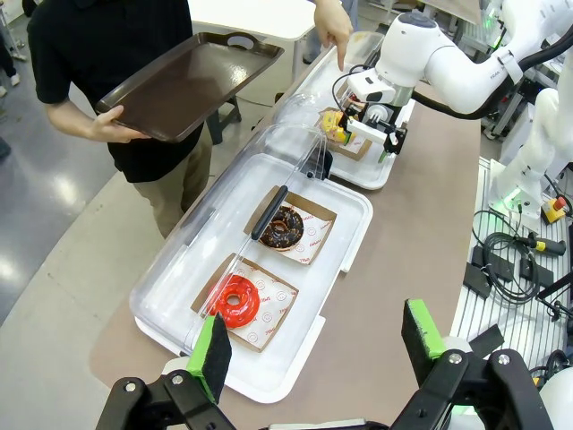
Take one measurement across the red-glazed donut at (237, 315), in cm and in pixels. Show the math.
Real size ≈ 7.5 cm
Opposite edges: (219, 295), (257, 312)
Size in the image = √((257 - 219)² + (312 - 295)²) = 42 px
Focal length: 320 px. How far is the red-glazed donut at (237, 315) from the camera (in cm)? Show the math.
Depth = focal length × real size / size in the image = 320 × 7.5 / 42 = 57.1 cm
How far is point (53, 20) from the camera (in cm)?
42.1
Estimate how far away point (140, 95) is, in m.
0.57
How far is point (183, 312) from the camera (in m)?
0.55
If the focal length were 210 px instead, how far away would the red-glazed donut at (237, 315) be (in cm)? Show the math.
Depth = focal length × real size / size in the image = 210 × 7.5 / 42 = 37.5 cm
